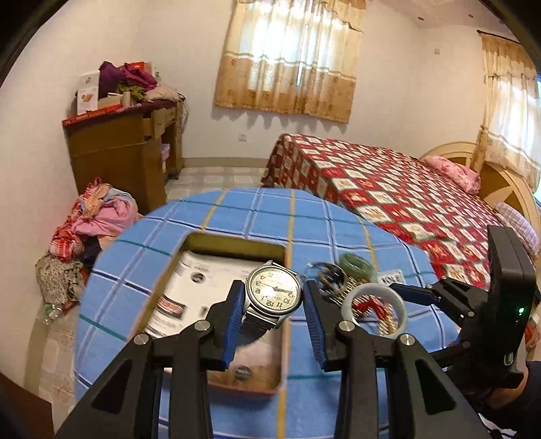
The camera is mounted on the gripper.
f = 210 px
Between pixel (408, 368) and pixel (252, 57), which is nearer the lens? pixel (408, 368)
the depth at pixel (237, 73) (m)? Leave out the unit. 1.56
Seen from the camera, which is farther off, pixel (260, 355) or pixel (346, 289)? pixel (346, 289)
